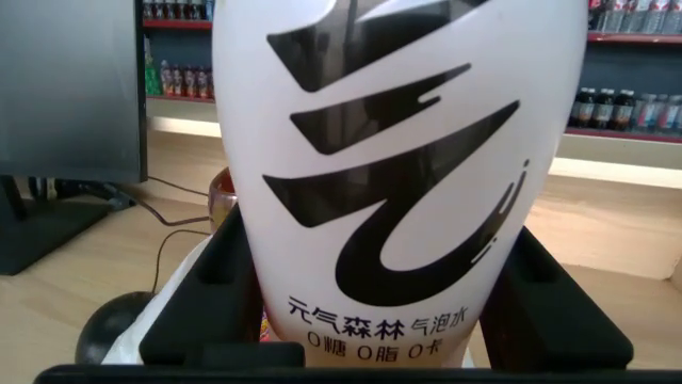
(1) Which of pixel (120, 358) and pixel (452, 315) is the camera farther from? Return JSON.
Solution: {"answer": "pixel (120, 358)"}
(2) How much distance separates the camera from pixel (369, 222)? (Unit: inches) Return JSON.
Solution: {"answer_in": 2.4}
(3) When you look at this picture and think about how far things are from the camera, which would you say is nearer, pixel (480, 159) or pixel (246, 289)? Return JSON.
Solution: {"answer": "pixel (480, 159)"}
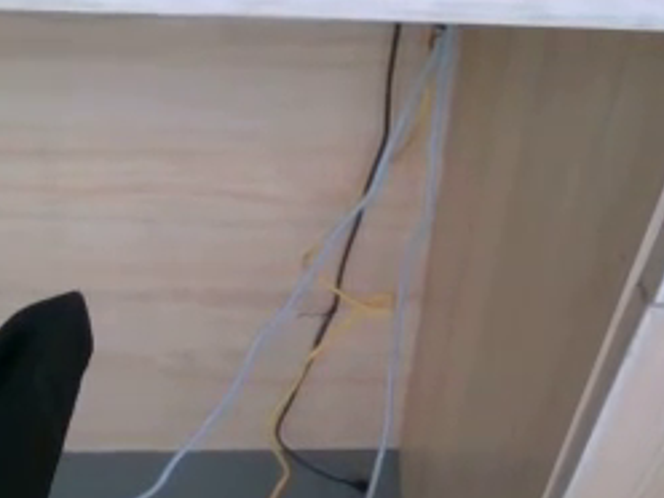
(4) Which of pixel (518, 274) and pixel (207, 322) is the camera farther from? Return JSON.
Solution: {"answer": "pixel (207, 322)"}
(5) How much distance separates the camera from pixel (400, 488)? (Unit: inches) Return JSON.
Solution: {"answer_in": 46.5}
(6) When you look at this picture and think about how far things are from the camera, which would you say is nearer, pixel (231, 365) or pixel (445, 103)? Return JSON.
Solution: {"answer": "pixel (445, 103)"}
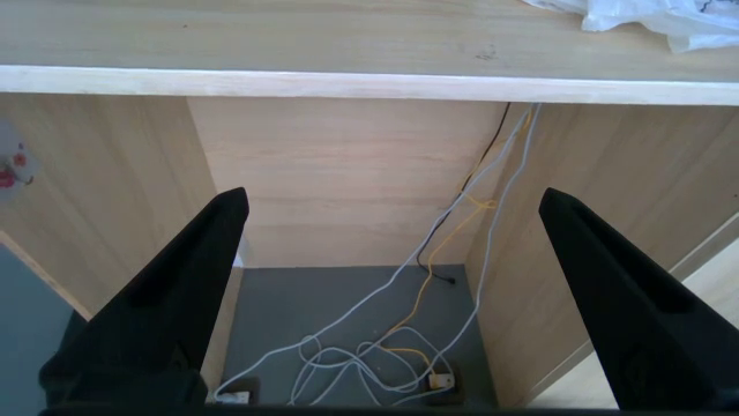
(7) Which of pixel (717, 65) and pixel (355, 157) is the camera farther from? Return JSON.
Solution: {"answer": "pixel (355, 157)"}
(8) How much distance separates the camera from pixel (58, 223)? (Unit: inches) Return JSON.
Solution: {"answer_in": 18.3}
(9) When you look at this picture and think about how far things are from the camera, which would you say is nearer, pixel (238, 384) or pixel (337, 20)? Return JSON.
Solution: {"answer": "pixel (337, 20)"}
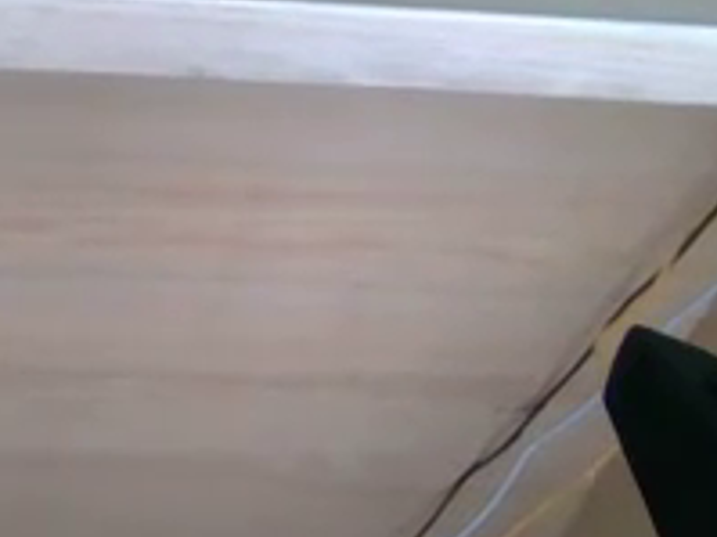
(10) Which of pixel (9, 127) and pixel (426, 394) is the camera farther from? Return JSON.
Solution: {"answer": "pixel (426, 394)"}
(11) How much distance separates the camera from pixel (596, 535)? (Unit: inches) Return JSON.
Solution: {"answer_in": 47.2}
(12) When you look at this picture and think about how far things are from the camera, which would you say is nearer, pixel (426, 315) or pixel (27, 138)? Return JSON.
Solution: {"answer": "pixel (27, 138)"}
